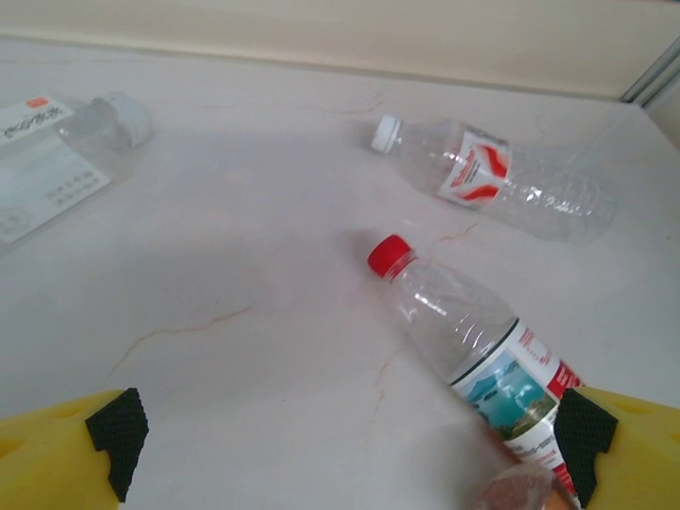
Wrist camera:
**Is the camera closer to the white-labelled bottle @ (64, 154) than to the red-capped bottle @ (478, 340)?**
no

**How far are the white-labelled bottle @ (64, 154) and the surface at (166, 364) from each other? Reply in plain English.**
The white-labelled bottle @ (64, 154) and the surface at (166, 364) sit about 18.9 centimetres from each other.

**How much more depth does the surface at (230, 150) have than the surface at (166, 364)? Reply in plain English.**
Seen from the camera, the surface at (230, 150) lies further off than the surface at (166, 364) by about 10.9 centimetres.

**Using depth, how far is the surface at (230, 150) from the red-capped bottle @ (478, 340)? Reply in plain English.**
The distance of the surface at (230, 150) from the red-capped bottle @ (478, 340) is about 25.4 centimetres.

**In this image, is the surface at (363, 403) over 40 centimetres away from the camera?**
no

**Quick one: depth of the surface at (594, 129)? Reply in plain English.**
The surface at (594, 129) sits 56.2 centimetres from the camera.

